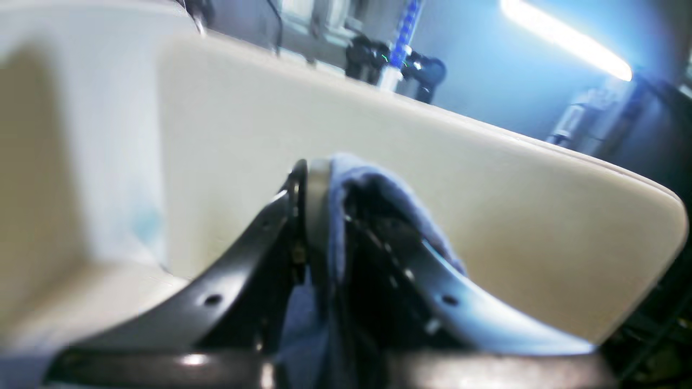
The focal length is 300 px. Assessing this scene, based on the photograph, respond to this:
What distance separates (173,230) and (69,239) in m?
0.155

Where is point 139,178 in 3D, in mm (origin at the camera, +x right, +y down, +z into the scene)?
(-386, -32, 554)

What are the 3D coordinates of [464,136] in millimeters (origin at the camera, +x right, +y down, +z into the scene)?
(139, -67, 344)

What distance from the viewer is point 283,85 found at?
0.349 m

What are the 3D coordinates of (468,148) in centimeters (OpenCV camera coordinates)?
(14.7, -5.4, 34.9)

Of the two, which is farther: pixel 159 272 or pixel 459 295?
pixel 159 272

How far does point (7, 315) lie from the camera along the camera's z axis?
409mm

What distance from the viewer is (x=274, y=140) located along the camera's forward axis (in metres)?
0.383

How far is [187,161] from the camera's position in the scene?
0.424 metres

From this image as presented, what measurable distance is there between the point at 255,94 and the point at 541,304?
49.8 cm

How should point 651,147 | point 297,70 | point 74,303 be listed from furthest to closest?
point 651,147
point 74,303
point 297,70

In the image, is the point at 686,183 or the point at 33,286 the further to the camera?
the point at 686,183

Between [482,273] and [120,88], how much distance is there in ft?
2.046

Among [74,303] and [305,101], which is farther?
[74,303]

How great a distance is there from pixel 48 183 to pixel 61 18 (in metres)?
0.222

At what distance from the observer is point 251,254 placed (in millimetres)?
73

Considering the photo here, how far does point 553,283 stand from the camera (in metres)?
0.416

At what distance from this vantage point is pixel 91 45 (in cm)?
40.5

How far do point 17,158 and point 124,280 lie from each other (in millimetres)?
271

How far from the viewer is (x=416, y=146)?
13.97 inches

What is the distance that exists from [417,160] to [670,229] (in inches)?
12.08

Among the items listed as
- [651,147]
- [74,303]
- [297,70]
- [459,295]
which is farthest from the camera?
[651,147]

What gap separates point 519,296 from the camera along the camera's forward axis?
439 mm
